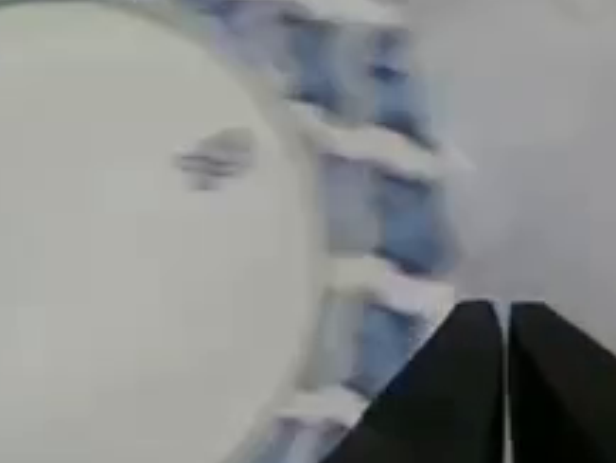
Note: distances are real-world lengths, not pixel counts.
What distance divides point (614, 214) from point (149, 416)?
0.123 metres

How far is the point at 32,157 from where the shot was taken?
23.4 centimetres

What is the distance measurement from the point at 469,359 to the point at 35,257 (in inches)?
6.46

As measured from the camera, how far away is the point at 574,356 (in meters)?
0.088

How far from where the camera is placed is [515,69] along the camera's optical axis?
0.231 metres

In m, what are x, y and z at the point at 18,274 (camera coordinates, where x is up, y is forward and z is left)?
(-0.010, 0.230, 0.068)

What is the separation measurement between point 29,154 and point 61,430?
0.067m

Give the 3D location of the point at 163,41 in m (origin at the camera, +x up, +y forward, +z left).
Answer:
(0.048, 0.236, 0.036)

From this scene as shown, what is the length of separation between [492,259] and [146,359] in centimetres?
8.6

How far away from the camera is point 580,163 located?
0.740 feet

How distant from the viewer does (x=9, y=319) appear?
22.9 centimetres

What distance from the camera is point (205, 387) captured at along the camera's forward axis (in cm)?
22.3

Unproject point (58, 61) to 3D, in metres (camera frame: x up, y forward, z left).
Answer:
(0.043, 0.237, 0.062)

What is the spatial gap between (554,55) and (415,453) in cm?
18.1

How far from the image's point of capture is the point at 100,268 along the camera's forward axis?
0.753 feet

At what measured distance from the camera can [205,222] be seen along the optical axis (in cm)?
22.9

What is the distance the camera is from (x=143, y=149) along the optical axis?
233 millimetres
